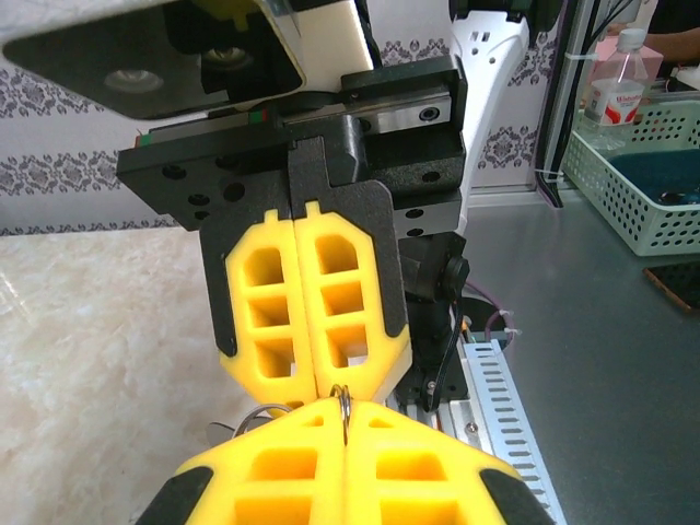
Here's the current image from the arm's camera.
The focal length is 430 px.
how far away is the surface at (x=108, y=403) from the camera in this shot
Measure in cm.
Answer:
Roughly 43.9 cm
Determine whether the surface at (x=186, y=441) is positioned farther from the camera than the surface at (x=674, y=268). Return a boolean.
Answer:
False
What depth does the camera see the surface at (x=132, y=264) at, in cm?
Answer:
Roughly 62.5 cm
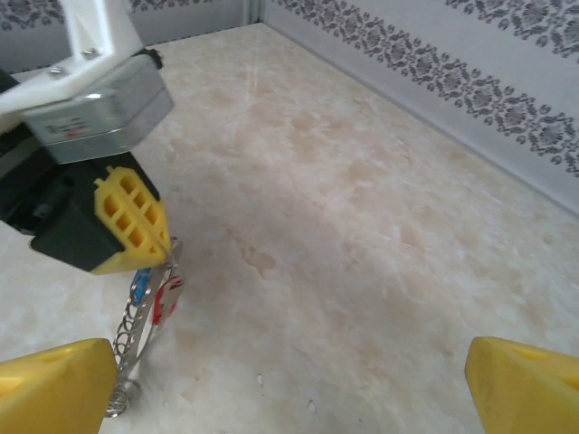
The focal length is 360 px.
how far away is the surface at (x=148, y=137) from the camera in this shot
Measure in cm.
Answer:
Roughly 51.1 cm
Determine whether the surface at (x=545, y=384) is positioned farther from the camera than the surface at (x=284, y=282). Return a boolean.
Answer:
False
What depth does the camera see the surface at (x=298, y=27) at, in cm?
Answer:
Roughly 80.9 cm
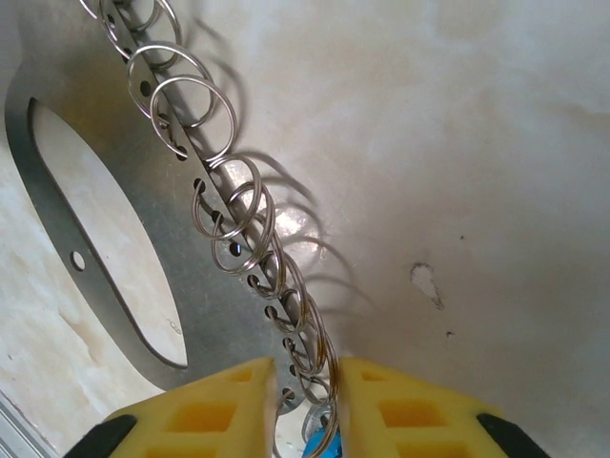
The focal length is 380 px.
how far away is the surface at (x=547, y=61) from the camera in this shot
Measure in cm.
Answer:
Roughly 6.8 cm
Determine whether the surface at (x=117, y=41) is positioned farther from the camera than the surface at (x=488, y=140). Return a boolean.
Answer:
True
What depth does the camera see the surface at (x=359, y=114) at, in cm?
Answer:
Roughly 8.4 cm
